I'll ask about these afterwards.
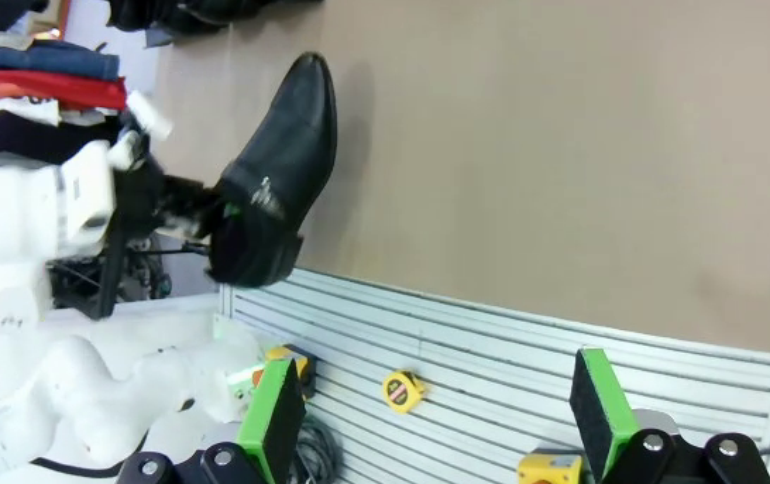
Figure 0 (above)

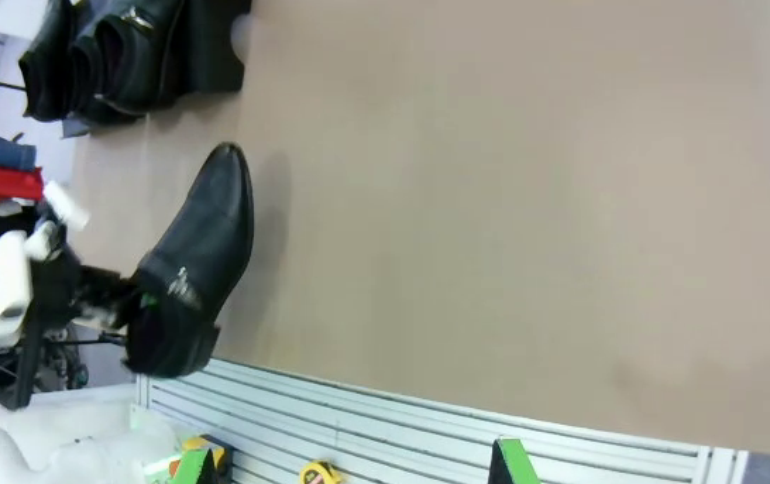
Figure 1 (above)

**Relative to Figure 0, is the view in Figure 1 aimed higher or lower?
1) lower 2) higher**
2)

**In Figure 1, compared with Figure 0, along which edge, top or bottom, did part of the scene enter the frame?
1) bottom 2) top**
2)

